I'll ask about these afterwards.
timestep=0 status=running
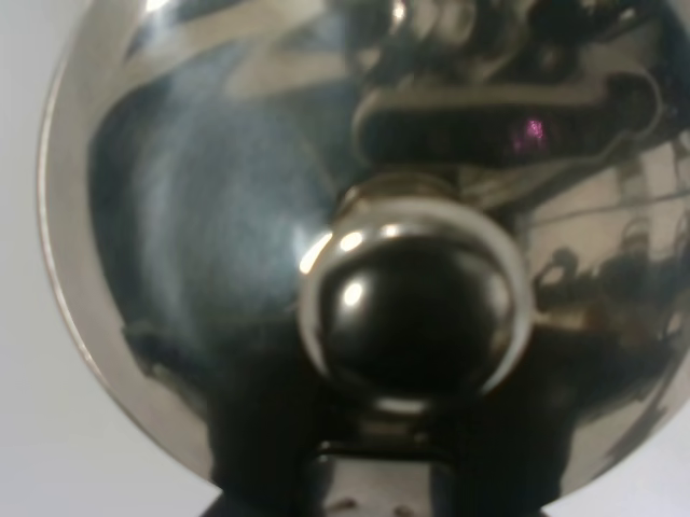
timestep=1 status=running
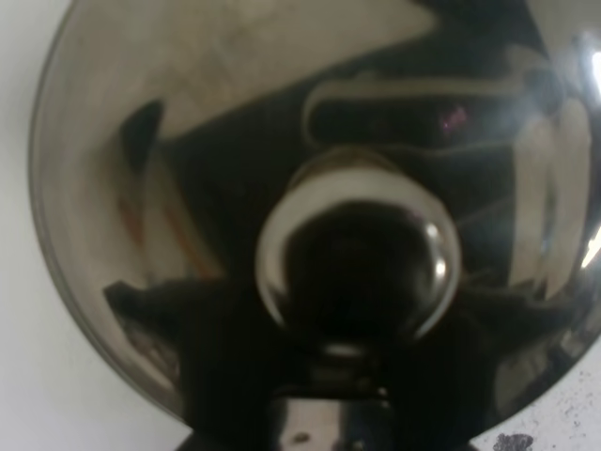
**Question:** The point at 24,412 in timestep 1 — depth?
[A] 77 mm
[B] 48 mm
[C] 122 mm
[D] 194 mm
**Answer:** D

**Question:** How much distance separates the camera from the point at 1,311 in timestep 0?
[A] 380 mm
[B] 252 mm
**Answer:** A

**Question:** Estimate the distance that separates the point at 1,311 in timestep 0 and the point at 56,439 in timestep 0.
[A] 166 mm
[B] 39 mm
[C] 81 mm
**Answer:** C

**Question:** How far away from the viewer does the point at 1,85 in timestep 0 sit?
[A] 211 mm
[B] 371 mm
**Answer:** B

